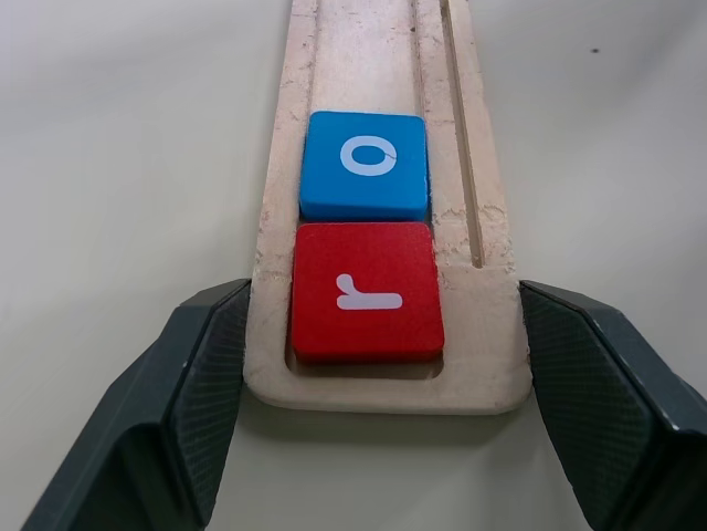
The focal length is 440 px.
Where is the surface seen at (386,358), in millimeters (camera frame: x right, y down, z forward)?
(6, 18, 87)

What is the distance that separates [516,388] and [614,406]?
0.03 meters

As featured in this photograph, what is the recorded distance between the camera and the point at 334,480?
0.09m

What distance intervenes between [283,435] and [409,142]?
0.08m

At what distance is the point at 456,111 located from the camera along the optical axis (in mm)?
127

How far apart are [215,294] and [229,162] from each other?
0.06 m

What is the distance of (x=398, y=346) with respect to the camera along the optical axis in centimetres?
8.6

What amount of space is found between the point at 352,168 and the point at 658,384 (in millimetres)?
76

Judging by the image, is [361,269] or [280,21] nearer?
[361,269]

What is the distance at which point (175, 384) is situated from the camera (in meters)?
0.06

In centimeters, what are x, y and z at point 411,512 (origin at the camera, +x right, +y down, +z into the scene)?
(1.2, 4.9, 8.7)

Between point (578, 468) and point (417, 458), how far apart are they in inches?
1.25

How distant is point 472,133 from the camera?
12.1 cm

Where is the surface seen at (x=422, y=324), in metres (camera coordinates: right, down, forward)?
(0.014, 0.011, 0.089)

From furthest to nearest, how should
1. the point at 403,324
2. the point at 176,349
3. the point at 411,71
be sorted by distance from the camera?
1. the point at 411,71
2. the point at 403,324
3. the point at 176,349

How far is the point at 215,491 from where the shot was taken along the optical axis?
7.2 centimetres

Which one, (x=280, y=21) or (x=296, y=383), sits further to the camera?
(x=280, y=21)

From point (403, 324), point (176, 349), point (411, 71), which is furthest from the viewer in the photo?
point (411, 71)

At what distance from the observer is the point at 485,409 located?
0.286ft

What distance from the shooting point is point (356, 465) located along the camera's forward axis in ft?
0.30

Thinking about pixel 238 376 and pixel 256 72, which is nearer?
pixel 238 376

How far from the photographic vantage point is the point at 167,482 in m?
0.06
